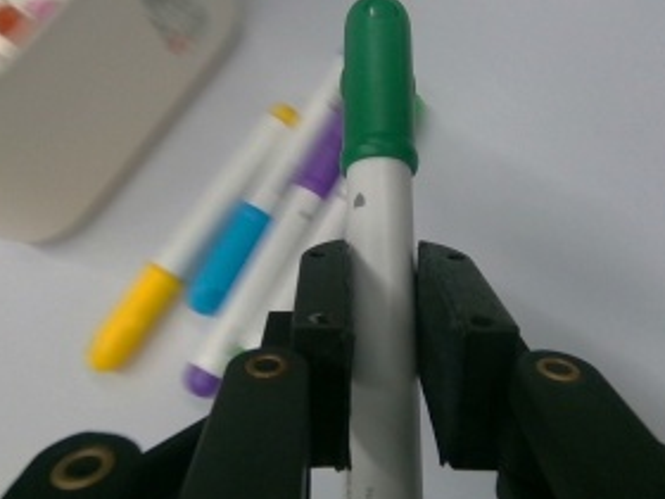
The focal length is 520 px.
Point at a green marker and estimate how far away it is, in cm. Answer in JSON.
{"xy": [376, 84], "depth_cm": 11.8}
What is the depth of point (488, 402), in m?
0.07
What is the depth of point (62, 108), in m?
0.20
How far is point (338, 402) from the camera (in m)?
0.08
